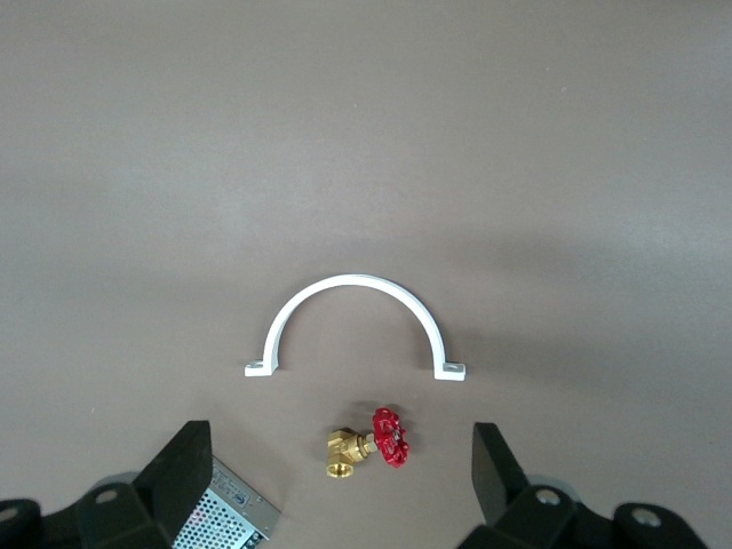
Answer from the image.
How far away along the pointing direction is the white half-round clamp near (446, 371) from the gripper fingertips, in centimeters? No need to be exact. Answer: Approximately 22 cm
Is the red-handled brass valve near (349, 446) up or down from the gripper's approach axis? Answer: Down
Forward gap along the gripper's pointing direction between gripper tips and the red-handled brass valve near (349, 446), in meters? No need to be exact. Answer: Approximately 0.23 m
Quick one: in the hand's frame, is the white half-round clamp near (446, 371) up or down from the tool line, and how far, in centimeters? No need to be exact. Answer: Down by 4 cm
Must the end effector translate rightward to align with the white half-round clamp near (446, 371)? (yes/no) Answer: Yes
